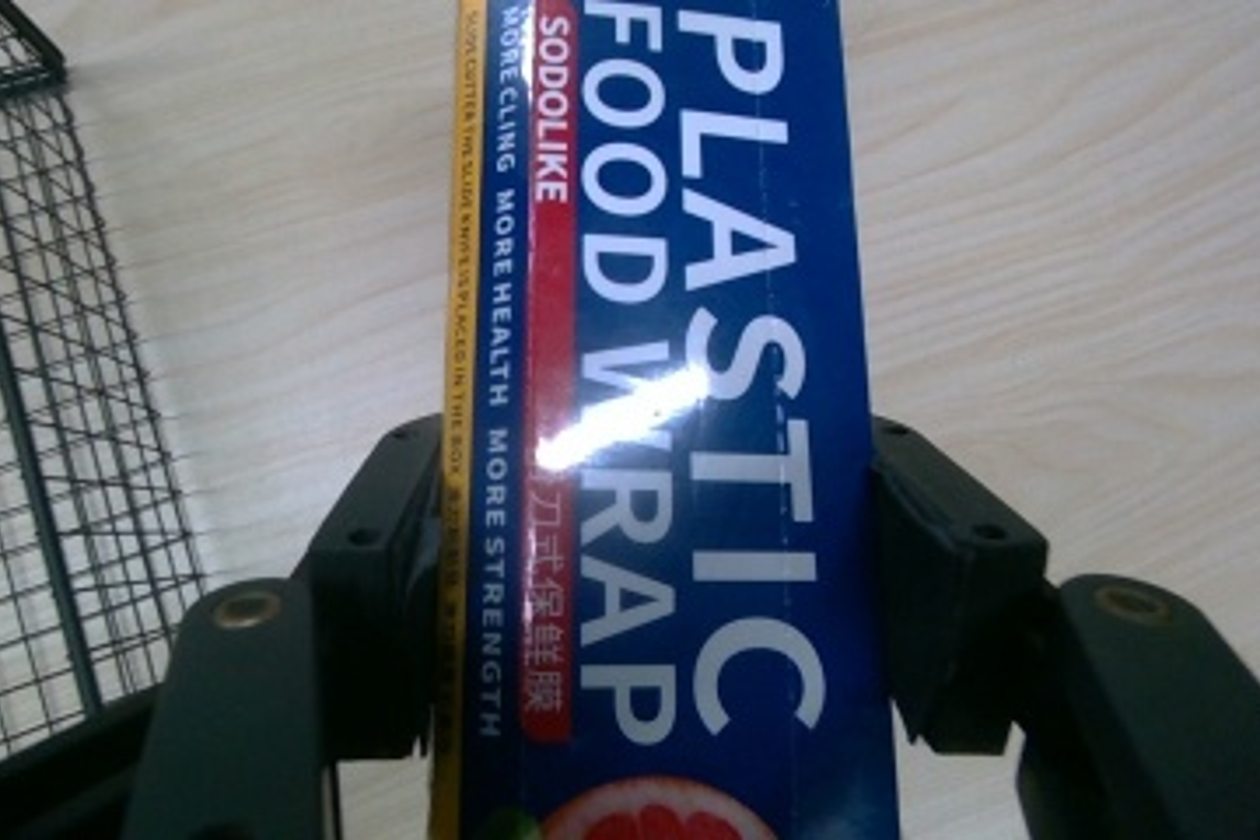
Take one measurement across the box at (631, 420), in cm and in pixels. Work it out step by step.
Real span ≈ 5.0 cm
Edge pixels: (446, 420), (866, 420)
Span in pixels = 866 − 446 = 420 px
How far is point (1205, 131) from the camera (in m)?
0.273
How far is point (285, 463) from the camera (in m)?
0.240
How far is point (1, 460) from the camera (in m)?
0.235
